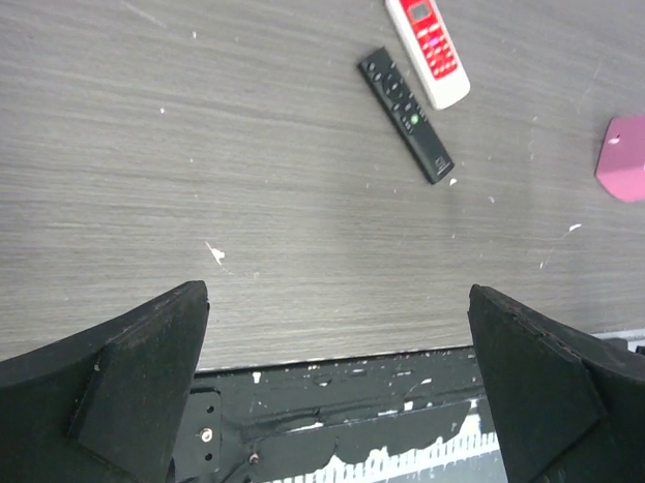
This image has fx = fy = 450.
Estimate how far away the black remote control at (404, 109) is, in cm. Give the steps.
Real size ≈ 15.0 cm
Edges: (370, 55), (445, 175)
Size in the image = √((445 - 370)² + (175 - 55)²) = 142 px
Distance from the camera = focal length × real size / size in the image = 450 × 15.0 / 142 = 47.5 cm
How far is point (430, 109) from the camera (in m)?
0.503
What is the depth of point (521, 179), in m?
0.573
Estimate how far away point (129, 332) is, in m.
0.097
